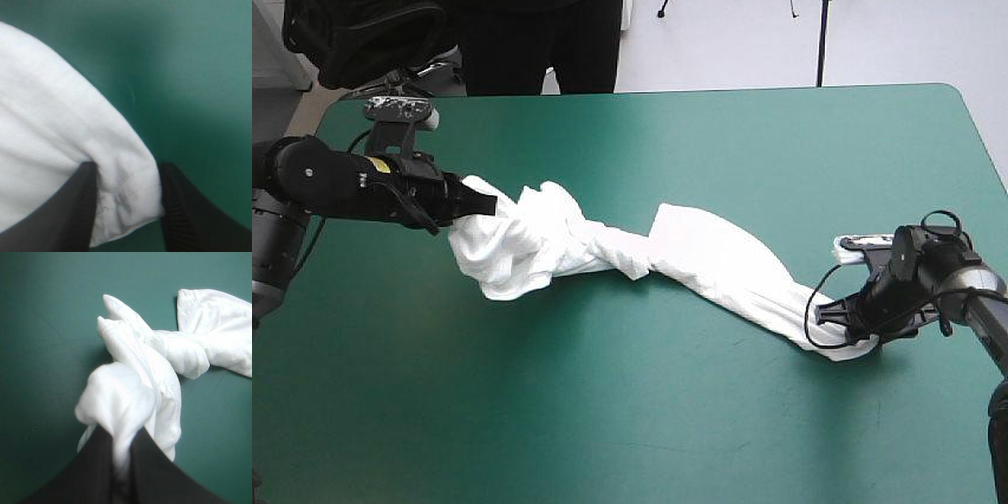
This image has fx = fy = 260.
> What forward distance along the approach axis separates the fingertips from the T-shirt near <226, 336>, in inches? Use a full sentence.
Along the gripper's pointing direction, the T-shirt near <226, 336> lies ahead of the fingertips by 12.0 in.
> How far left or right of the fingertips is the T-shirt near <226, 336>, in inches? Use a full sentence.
To line the gripper up with the T-shirt near <226, 336>, it needs to move 6.8 in to the right.
